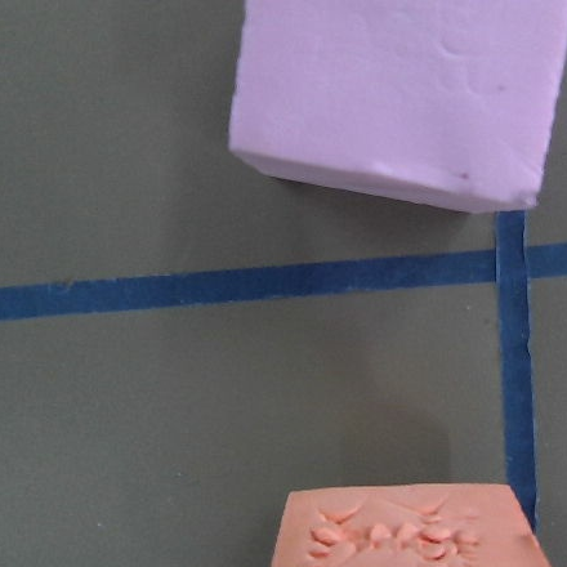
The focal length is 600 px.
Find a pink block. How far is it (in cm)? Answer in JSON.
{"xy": [405, 99], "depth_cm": 11.5}
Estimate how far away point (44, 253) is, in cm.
17.4
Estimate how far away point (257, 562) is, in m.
0.190
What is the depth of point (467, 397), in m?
0.186
